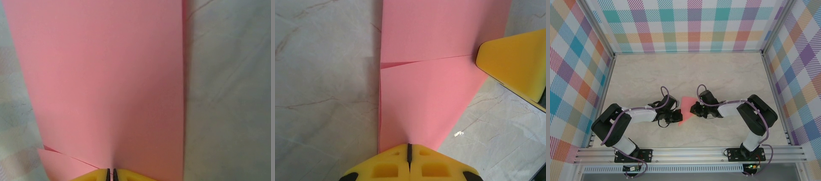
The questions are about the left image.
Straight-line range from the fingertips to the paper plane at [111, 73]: 5.0 centimetres.
